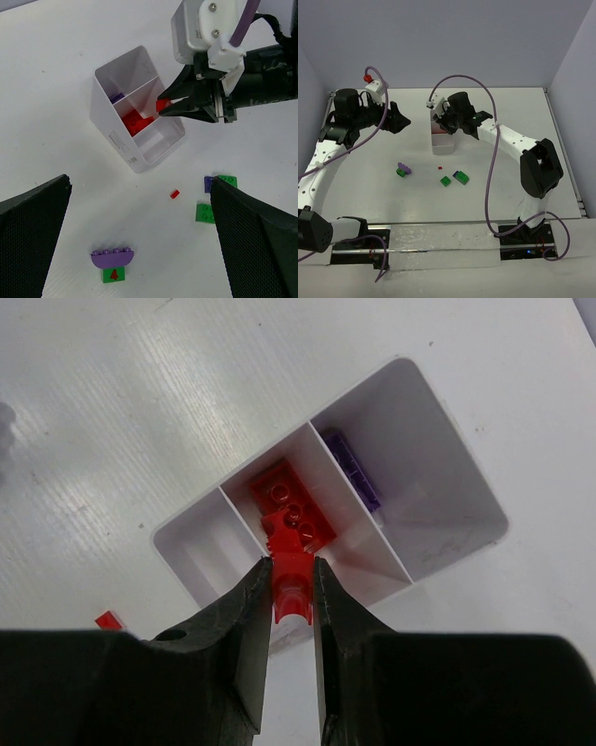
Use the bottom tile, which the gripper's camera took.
finger-to-tiny red lego seen at (x=291, y=596) gap - 2.0 cm
